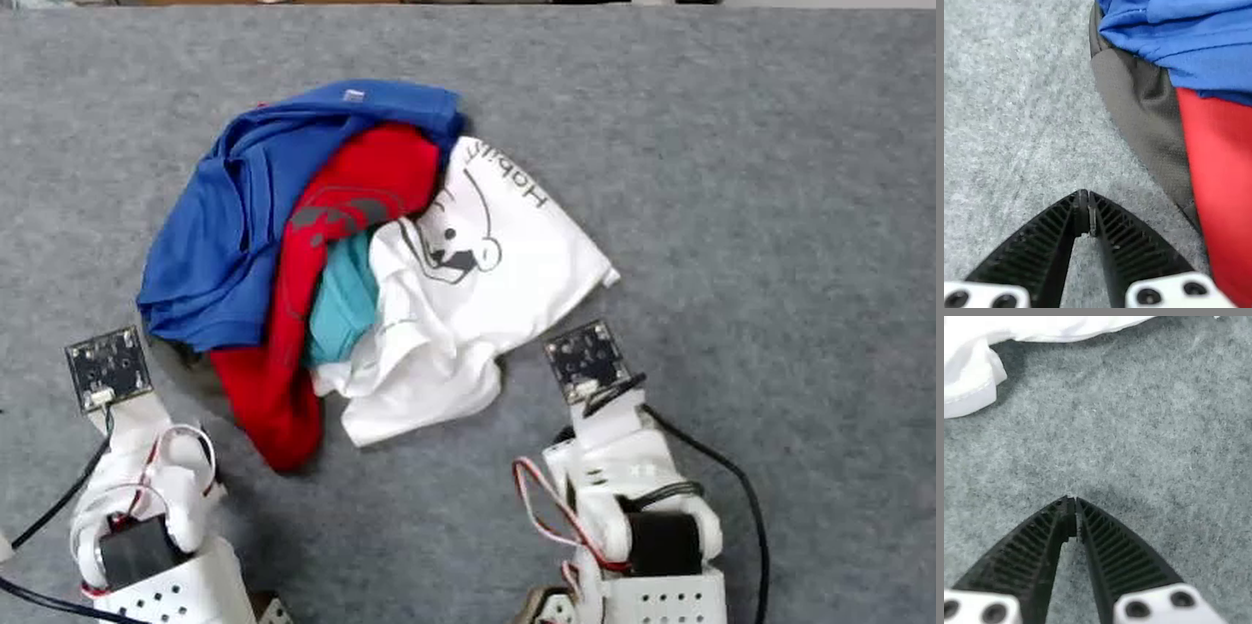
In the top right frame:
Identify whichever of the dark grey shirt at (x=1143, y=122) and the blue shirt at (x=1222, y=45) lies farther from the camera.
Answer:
The dark grey shirt.
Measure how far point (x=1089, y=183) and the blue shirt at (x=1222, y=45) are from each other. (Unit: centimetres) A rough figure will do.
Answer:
Estimated: 8cm.
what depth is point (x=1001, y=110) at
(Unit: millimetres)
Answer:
The camera is 151mm from point (x=1001, y=110).
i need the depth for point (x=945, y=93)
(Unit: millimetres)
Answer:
154mm from the camera.
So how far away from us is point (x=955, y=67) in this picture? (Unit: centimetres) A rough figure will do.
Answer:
Depth: 16cm.
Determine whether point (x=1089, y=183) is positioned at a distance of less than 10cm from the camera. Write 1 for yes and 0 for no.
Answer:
0
